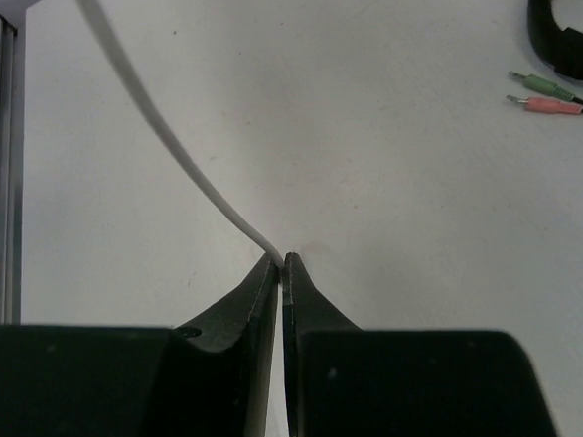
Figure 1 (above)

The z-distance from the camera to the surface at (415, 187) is 0.272m.
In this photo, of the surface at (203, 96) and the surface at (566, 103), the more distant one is the surface at (203, 96).
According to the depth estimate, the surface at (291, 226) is 0.289m from the camera.
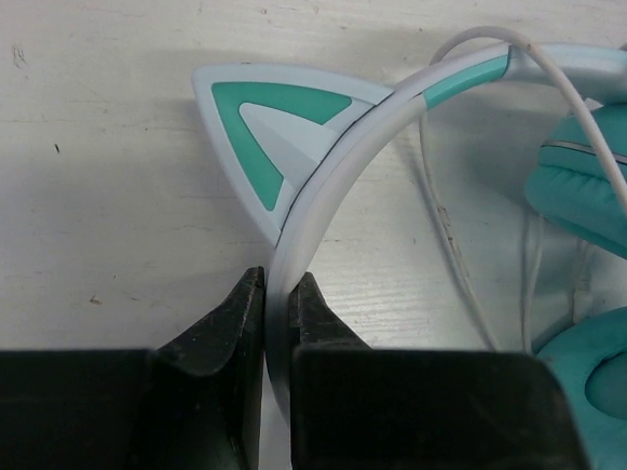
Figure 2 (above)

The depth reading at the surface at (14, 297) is 0.137m.
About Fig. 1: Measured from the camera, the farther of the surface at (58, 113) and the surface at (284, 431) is the surface at (58, 113).
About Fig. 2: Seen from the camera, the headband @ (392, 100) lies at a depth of 0.112m.
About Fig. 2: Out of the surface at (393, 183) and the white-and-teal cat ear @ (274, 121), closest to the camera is the white-and-teal cat ear @ (274, 121).
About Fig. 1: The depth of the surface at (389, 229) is 0.265m.
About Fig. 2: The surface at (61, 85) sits 0.133m from the camera.
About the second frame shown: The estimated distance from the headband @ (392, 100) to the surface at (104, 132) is 0.095m.
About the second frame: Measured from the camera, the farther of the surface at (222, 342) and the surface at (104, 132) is the surface at (104, 132).
